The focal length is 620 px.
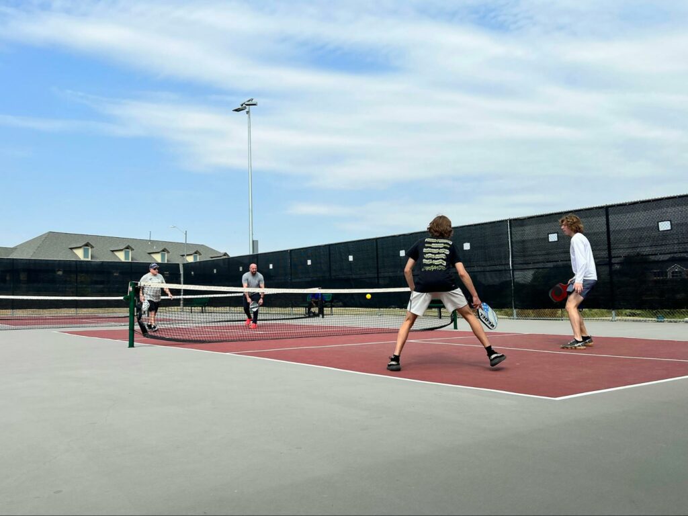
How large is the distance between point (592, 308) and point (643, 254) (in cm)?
188

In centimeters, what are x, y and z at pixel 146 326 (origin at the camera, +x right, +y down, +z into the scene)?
(-458, 158, 1438)

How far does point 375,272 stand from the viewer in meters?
22.4

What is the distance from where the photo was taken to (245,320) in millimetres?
19984

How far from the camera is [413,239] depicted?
20.8 metres

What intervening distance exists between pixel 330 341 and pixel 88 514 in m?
8.58

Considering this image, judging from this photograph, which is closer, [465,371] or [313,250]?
[465,371]

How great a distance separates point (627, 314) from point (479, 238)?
4947 millimetres

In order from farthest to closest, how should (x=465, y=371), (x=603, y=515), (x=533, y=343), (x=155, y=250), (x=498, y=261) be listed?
(x=155, y=250) > (x=498, y=261) > (x=533, y=343) > (x=465, y=371) > (x=603, y=515)

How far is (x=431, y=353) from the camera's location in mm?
8656

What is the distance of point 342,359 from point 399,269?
44.2ft

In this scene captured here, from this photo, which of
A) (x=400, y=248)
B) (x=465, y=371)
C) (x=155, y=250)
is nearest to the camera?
(x=465, y=371)

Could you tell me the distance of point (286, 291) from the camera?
535 inches

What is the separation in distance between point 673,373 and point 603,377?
2.84ft

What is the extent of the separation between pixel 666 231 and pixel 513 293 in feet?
14.8

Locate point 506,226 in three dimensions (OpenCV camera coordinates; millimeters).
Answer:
(4726, -906, 18016)

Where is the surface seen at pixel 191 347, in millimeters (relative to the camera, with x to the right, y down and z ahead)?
(-2538, 1489, 10312)

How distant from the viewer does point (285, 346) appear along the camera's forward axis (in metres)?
10.3

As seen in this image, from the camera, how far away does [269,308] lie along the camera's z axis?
2705 cm

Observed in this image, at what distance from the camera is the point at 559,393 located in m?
5.21

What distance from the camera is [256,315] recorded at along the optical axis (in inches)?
593

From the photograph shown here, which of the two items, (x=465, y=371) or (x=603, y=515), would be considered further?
(x=465, y=371)

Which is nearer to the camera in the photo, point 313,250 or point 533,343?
point 533,343
